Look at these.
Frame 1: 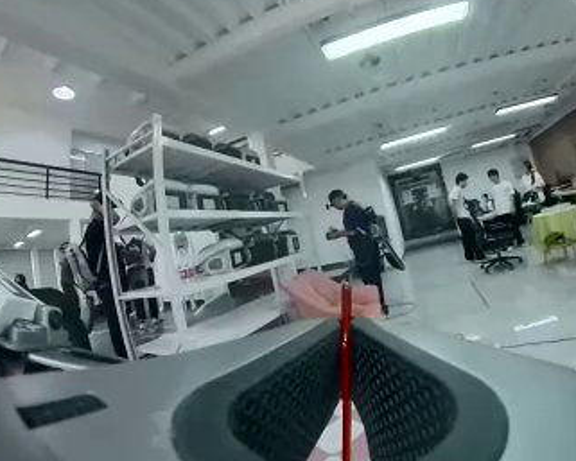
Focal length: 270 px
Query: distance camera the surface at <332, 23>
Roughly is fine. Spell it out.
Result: one hundred eighty-six centimetres
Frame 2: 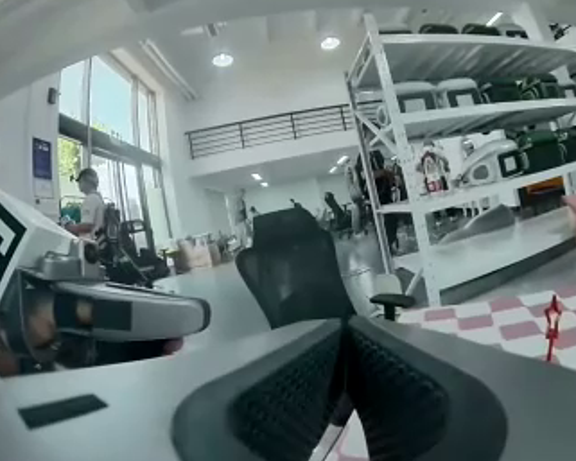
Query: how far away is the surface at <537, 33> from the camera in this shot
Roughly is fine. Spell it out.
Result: one hundred thirty-eight centimetres
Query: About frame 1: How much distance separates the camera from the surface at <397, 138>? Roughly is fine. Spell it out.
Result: four hundred eighteen centimetres
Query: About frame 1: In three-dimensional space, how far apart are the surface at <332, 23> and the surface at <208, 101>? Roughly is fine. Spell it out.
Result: one hundred forty-nine centimetres
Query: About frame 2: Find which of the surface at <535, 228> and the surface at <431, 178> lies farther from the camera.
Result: the surface at <535, 228>
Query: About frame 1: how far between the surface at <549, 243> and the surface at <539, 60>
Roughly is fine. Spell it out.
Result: two hundred thirty-eight centimetres
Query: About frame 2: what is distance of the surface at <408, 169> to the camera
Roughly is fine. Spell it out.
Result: one hundred six centimetres
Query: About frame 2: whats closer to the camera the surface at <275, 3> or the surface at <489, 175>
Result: the surface at <489, 175>
